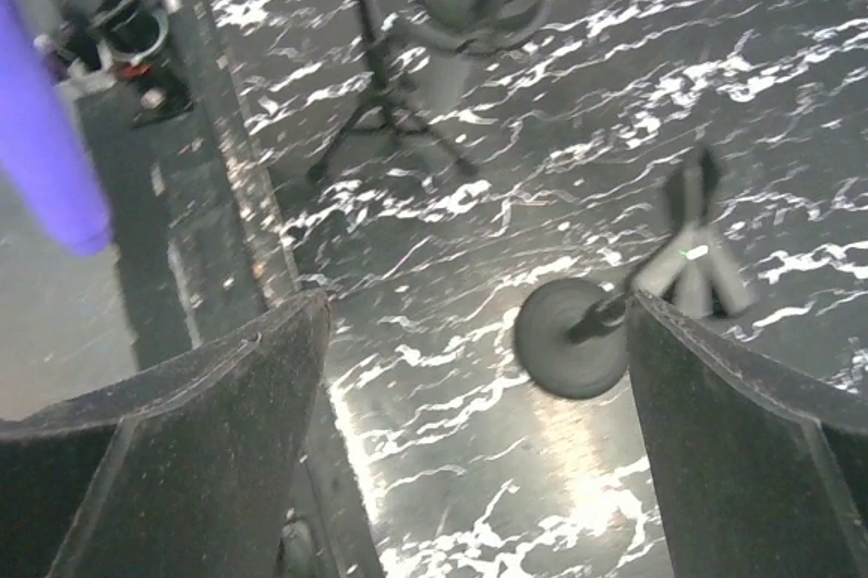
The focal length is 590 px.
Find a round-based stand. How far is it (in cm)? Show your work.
Location: (574, 370)
Endpoints: (570, 279), (570, 399)
Size in the image = 399 − 279 = 120 px
Real size ≈ 10.9 cm
Distance = focal length × real size / size in the image = 590 × 10.9 / 120 = 53.6 cm
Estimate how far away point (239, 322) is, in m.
0.539
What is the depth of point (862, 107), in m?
0.625
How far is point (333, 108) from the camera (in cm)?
60.5
